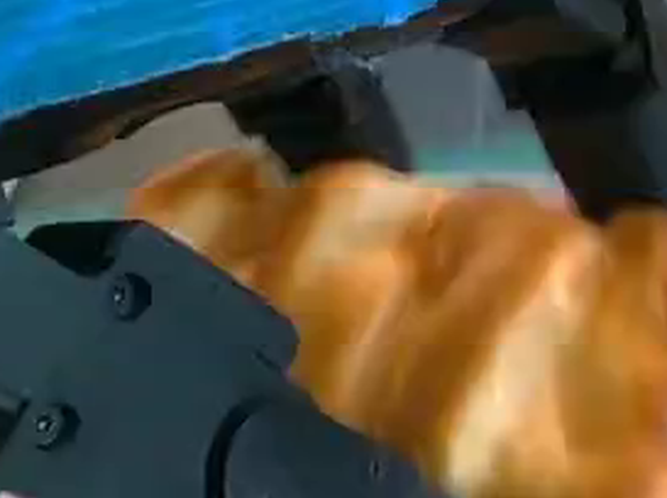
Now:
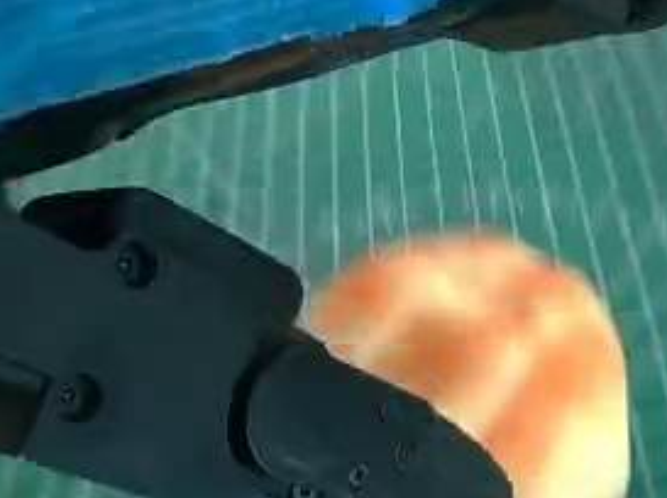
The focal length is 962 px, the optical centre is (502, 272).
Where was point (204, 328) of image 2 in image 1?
on the gripper
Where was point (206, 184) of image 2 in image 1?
out of view
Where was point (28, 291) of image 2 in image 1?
on the gripper
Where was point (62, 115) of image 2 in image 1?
on the gripper
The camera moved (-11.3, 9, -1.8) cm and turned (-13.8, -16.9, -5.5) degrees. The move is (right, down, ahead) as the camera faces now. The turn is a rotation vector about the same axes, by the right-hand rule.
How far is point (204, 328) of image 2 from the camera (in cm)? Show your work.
Same point in image 1: it moves with the camera, so can't triangulate
Depth: about 8.8 cm
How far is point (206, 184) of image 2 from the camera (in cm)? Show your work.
Same point in image 1: out of view, so can't triangulate
Depth: about 28.0 cm
